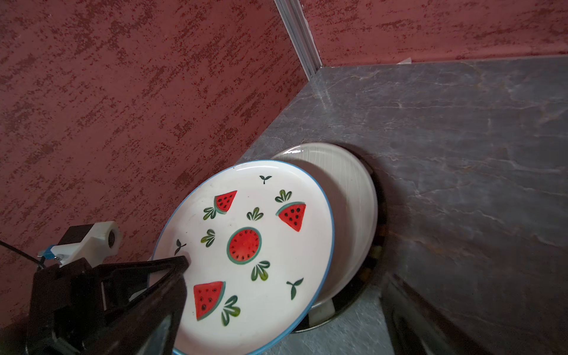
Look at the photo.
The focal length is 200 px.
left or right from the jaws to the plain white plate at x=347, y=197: right
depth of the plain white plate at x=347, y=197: 22.0 centimetres
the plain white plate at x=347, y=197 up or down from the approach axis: down
